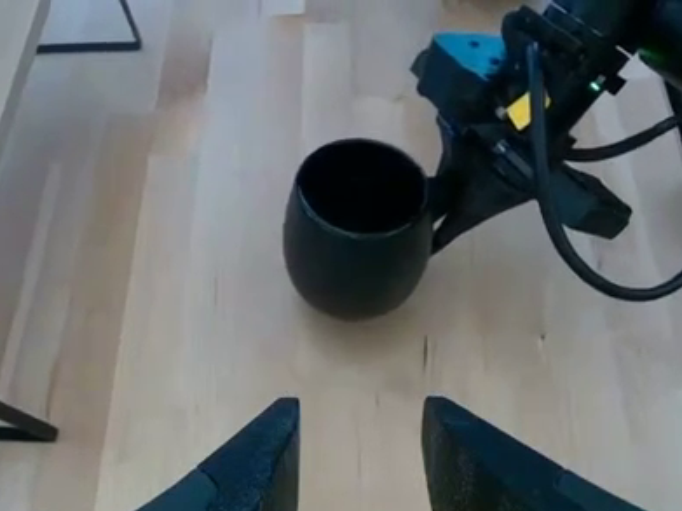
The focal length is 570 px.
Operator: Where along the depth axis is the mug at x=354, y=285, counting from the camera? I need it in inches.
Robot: 14.2
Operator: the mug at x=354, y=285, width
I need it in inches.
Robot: 3.7
